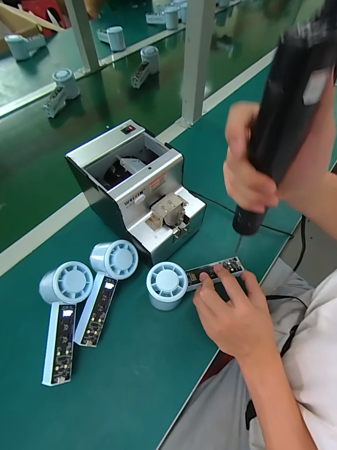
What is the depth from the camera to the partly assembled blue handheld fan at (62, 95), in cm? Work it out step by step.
Edges: (42, 107), (75, 78)
True span parallel to the image plane ≈ 13.0 cm
Span in pixels = √((75 − 42)² + (107 − 78)²) = 44 px
Focal length ≈ 220 px
Depth = focal length × true span / span in pixels = 220 × 13.0 / 44 = 65.0 cm
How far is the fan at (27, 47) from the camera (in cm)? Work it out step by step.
Edges: (5, 41), (45, 41)
True span parallel to the image plane ≈ 15.2 cm
Span in pixels = 45 − 5 = 40 px
Depth = focal length × true span / span in pixels = 220 × 15.2 / 40 = 83.6 cm
